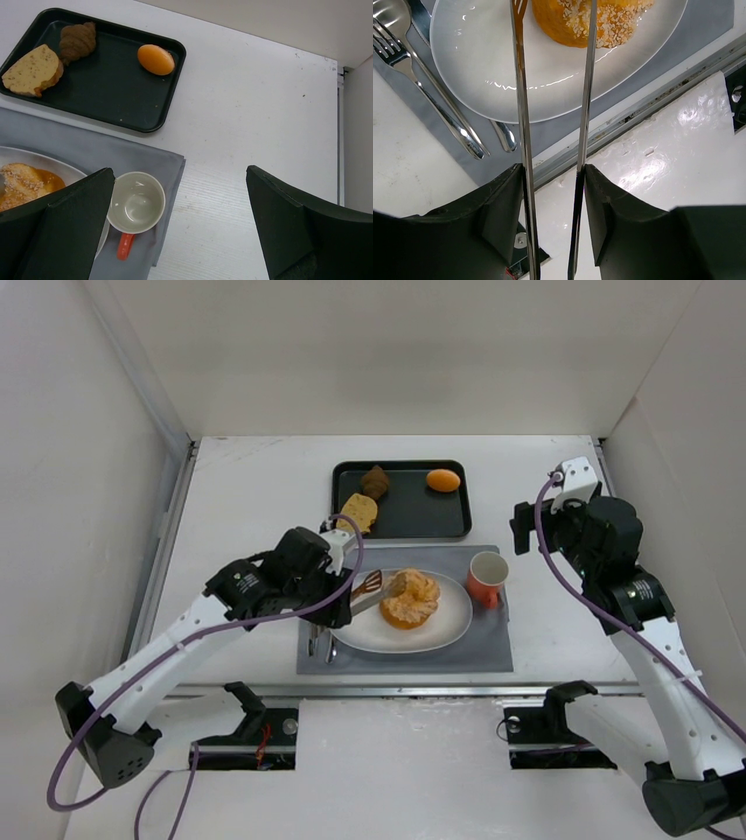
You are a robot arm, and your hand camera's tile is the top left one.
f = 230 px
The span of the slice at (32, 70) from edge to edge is 10.7 cm.
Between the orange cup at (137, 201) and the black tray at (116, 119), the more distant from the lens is the black tray.
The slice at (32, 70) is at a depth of 44.3 cm.
